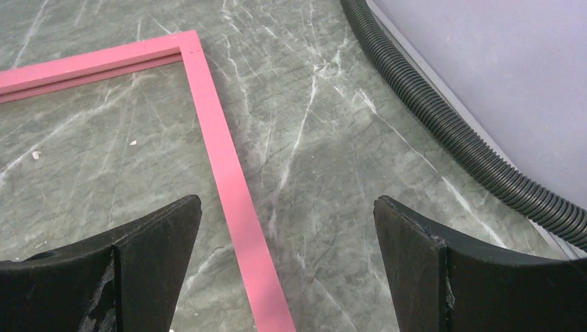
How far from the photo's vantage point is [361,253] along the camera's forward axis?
20.9cm

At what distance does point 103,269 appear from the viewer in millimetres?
75

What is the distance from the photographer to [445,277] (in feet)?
0.254

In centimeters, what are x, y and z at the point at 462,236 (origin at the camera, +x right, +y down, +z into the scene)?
(5.0, 2.2, 9.1)

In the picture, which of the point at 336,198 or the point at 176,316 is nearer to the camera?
the point at 176,316

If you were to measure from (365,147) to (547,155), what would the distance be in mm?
152

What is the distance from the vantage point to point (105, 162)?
24.1cm

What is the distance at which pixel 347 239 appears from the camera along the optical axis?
0.214 metres

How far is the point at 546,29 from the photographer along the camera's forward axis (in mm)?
219

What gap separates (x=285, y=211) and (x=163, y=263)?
0.121 metres

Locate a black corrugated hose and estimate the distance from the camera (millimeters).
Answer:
[450, 124], 239 millimeters

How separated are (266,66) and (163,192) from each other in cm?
15.5

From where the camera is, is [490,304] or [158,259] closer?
[490,304]

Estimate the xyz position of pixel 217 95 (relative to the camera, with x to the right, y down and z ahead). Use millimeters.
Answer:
(-69, -59, 254)

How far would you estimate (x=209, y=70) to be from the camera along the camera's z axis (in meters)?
0.266

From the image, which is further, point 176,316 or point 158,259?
point 176,316

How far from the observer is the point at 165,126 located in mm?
259

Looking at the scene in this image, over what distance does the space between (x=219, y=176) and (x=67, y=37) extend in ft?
0.837
